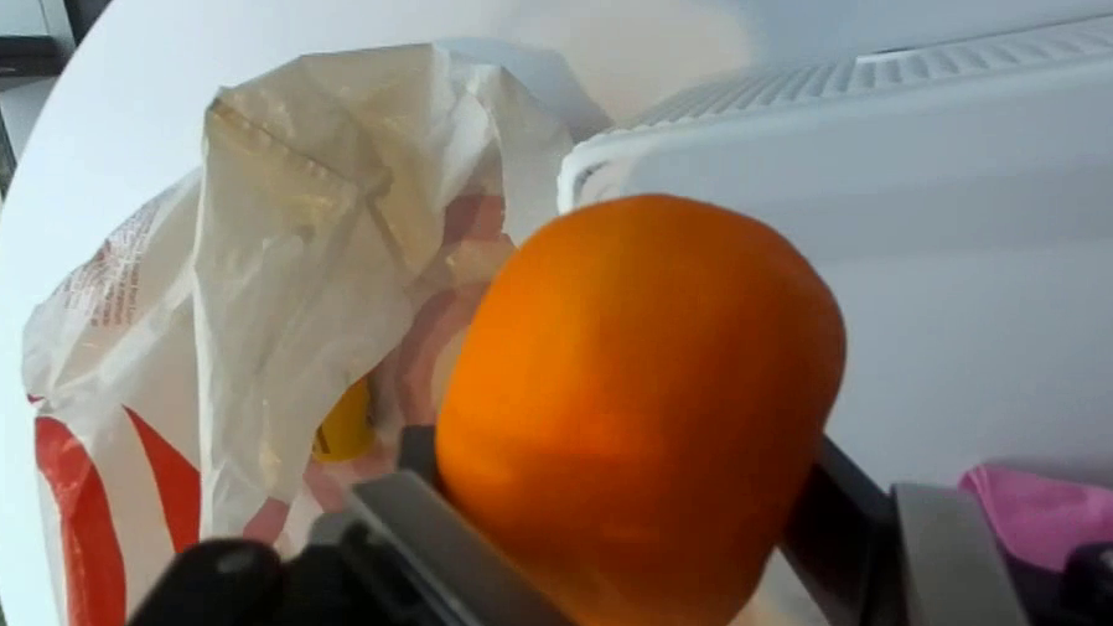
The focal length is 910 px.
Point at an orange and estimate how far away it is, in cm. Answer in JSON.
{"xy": [647, 373], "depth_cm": 11.9}
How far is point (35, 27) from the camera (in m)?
1.51
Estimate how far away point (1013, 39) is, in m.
0.27
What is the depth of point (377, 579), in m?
0.11
